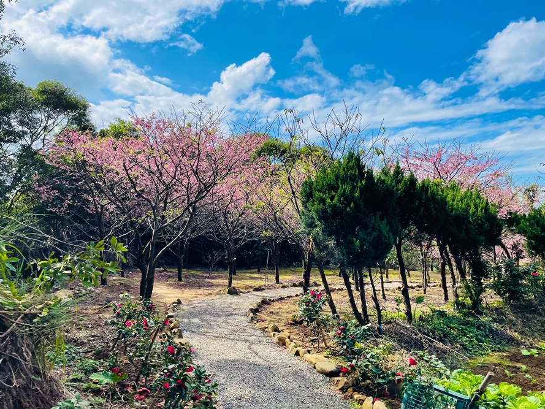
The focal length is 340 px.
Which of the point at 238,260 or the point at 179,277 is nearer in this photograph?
the point at 179,277

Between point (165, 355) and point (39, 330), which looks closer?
point (39, 330)

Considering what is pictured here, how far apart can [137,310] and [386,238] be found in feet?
12.3

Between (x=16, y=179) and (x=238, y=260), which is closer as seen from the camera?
(x=16, y=179)

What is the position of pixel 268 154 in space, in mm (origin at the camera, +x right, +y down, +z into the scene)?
(-166, -2129, 14590)

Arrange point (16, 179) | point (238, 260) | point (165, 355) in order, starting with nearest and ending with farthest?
point (165, 355)
point (16, 179)
point (238, 260)

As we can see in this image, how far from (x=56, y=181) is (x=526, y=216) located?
50.0 ft

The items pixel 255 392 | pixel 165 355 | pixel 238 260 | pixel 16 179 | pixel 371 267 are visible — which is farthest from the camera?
pixel 238 260

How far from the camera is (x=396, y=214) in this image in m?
6.46

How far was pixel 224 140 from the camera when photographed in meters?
7.73

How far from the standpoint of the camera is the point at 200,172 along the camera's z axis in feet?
24.9

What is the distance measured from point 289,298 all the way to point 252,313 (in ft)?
8.14

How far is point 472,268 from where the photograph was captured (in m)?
7.43

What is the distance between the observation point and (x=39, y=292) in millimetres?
2038

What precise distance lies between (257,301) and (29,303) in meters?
7.60

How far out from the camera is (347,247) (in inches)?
214

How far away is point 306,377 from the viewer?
4.27 metres

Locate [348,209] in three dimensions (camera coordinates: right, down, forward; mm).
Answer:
(1165, 75, 5354)

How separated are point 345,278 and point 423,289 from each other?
7.74 meters

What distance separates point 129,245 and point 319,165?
13.1m

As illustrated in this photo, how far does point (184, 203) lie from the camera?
10.0m

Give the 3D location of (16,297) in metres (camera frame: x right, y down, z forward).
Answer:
(-1.50, 0.54, 1.96)

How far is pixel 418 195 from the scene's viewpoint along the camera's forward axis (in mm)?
6592
